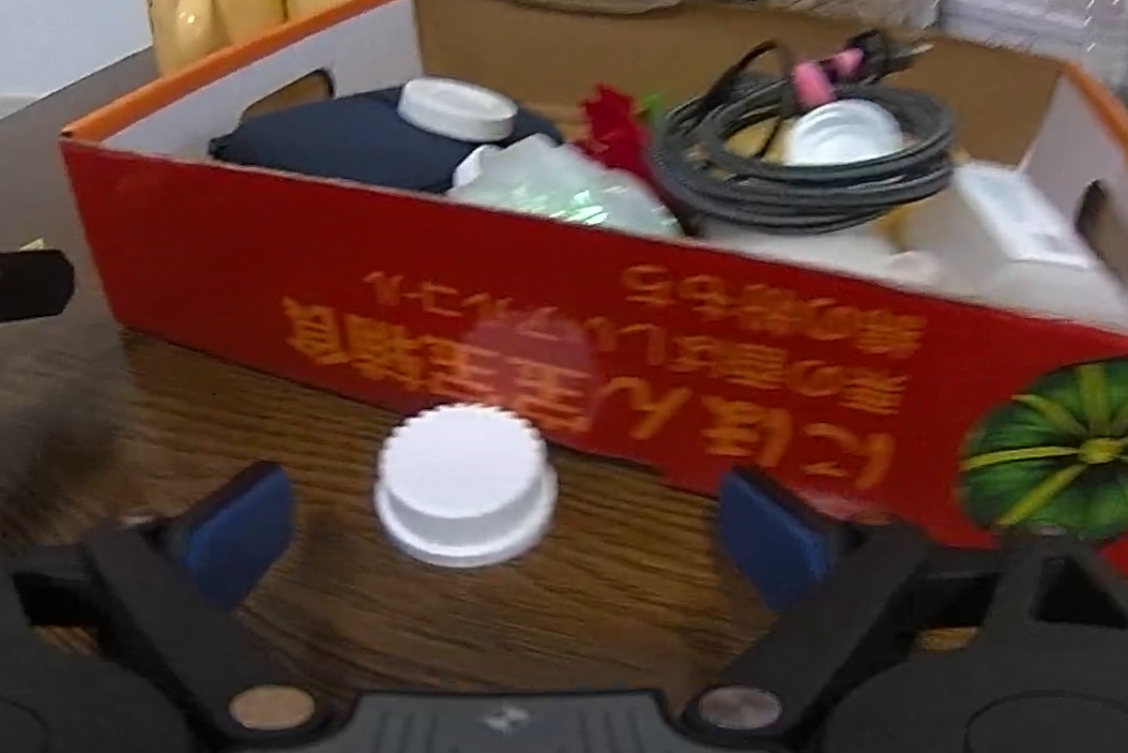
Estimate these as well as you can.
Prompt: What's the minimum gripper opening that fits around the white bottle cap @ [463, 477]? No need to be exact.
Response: About 4 cm.

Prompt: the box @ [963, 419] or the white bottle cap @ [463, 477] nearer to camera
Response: The box.

